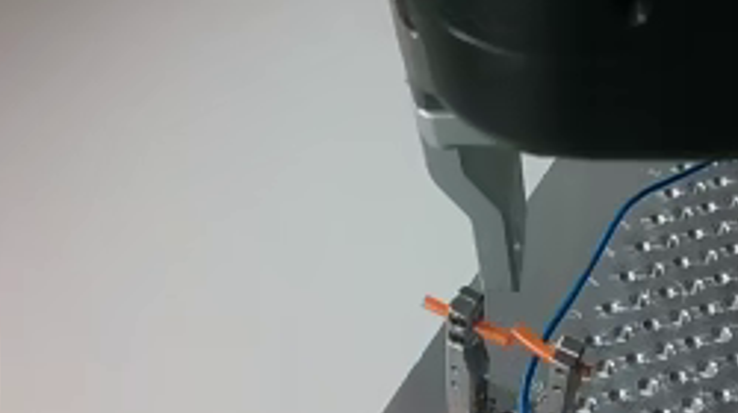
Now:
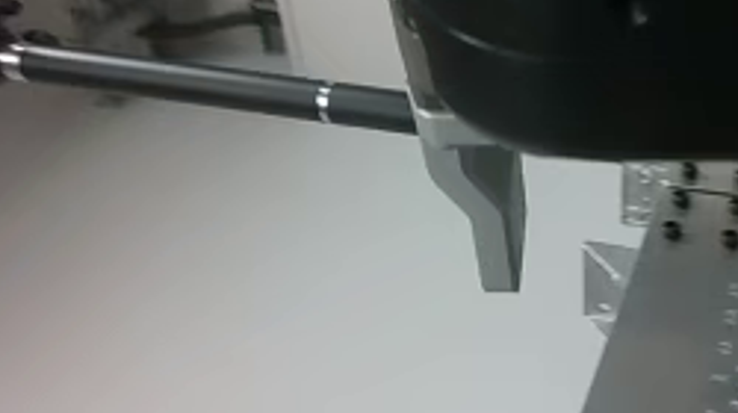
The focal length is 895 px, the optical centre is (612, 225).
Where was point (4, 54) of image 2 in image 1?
out of view
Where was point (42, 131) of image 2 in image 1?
out of view
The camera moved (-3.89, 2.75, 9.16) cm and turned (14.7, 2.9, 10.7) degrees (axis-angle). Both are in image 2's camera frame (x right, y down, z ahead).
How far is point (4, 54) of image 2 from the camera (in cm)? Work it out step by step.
Same point in image 1: out of view, so can't triangulate
Estimated depth: about 68.0 cm
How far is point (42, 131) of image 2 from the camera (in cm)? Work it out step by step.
Same point in image 1: out of view, so can't triangulate
Estimated depth: about 199.2 cm
